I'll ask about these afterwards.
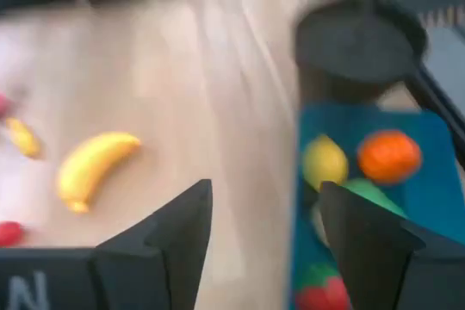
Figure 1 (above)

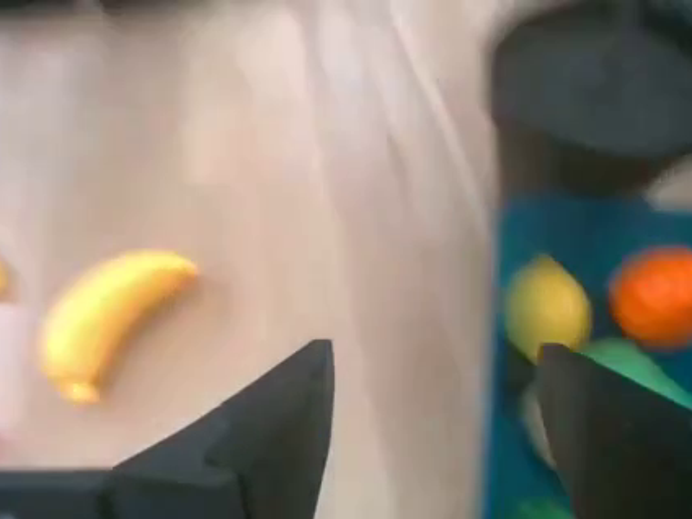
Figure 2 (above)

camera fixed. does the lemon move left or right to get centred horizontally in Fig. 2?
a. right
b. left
b
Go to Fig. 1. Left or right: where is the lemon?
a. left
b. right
b
